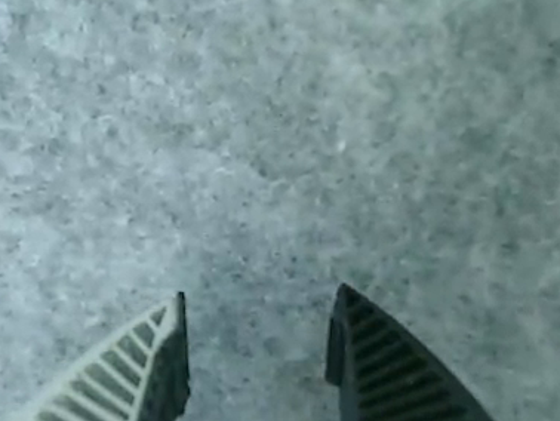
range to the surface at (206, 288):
5 in
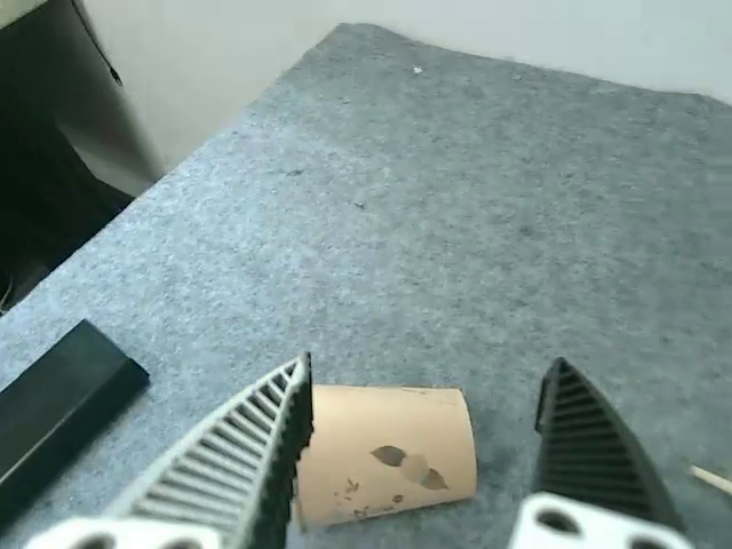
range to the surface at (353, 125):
18 in
